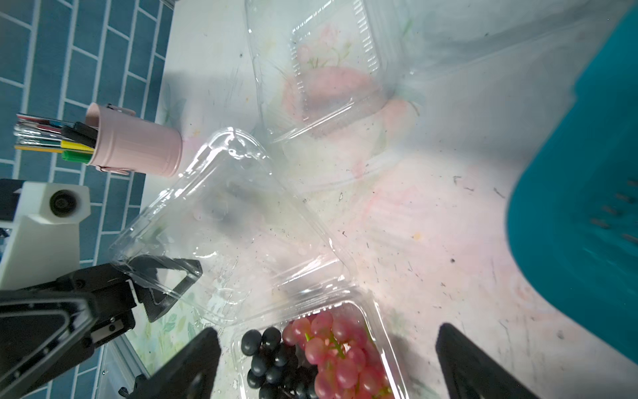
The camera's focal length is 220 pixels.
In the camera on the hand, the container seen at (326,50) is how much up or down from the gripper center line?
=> 12.1 cm up.
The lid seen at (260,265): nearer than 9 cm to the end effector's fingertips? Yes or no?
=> No.
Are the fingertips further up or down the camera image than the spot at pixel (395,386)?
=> Up.
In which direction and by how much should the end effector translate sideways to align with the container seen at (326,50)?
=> 0.5 cm to the right.
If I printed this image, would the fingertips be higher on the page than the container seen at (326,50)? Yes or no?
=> No.
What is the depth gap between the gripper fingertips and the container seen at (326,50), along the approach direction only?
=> 24.7 cm.
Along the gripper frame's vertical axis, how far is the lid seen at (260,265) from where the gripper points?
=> 11.1 cm down.
